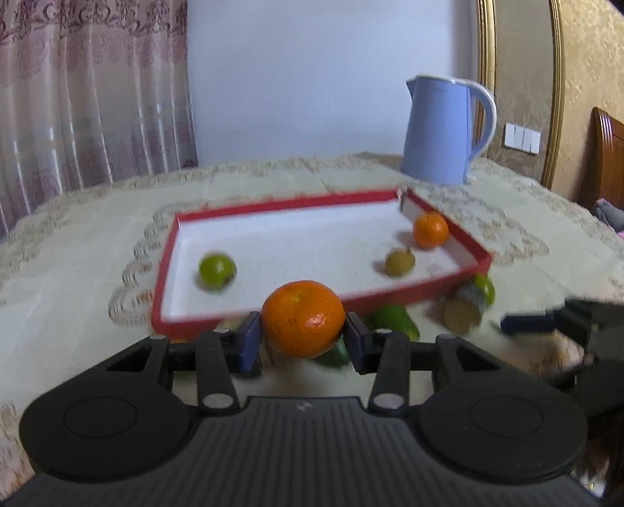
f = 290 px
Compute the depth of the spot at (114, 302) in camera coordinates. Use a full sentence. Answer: The depth of the spot at (114, 302) is 24.6 cm.
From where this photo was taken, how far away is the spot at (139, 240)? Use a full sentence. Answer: From the viewpoint of this photo, the spot at (139, 240) is 35.3 cm away.
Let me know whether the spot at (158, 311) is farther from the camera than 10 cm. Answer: yes
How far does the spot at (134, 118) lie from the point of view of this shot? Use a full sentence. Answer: The picture puts the spot at (134, 118) at a depth of 92.6 cm.
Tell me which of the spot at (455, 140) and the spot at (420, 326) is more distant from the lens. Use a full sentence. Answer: Of the two, the spot at (455, 140) and the spot at (420, 326), the farther is the spot at (455, 140).
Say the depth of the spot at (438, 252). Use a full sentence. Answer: The scene depth at the spot at (438, 252) is 32.5 cm.
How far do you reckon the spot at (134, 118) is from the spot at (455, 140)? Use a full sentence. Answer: distance from the spot at (134, 118) to the spot at (455, 140) is roughly 110.3 cm
